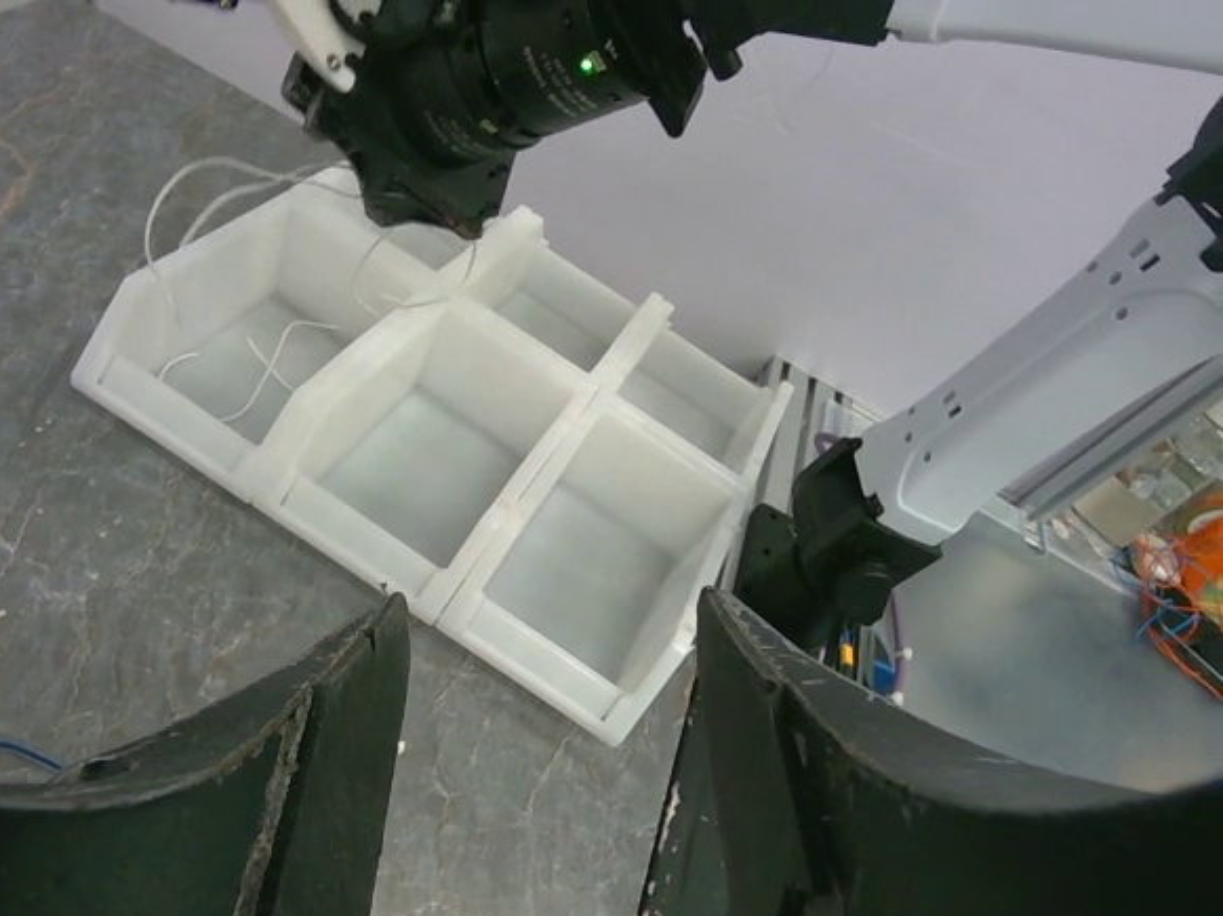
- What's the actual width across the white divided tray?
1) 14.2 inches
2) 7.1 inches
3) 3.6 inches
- 1
